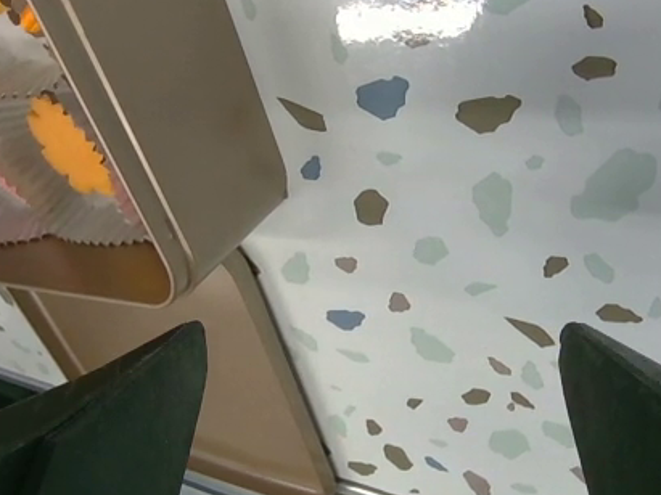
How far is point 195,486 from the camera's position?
0.450 m

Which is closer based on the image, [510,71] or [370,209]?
[510,71]

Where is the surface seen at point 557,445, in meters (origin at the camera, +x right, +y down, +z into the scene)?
(0.089, 0.078, 0.240)

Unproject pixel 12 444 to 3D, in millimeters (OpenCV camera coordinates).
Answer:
(-39, 24, 80)

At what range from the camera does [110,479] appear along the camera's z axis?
0.100m

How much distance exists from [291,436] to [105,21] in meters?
0.232

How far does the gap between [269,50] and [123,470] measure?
137 millimetres

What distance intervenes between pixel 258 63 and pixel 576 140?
102 mm

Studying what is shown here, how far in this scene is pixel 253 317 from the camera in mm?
272

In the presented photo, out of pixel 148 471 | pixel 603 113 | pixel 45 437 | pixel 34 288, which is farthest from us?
pixel 34 288

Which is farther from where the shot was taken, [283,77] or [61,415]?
[283,77]

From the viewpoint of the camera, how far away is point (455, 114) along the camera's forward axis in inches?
7.06

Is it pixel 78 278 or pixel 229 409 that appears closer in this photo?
pixel 78 278

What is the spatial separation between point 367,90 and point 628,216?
0.274 feet

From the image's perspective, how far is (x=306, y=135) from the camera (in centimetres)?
21.2

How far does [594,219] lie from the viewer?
0.576 feet

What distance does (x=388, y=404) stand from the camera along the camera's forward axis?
280mm

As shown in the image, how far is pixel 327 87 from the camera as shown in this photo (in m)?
0.197

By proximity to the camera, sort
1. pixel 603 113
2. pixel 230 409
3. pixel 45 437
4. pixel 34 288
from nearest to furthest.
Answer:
pixel 45 437, pixel 603 113, pixel 34 288, pixel 230 409

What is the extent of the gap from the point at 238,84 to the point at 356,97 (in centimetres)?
4.1

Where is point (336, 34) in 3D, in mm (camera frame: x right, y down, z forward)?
(2, -61, 184)

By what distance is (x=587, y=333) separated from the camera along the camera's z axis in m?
0.128

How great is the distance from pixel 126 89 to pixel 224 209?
5.0 centimetres
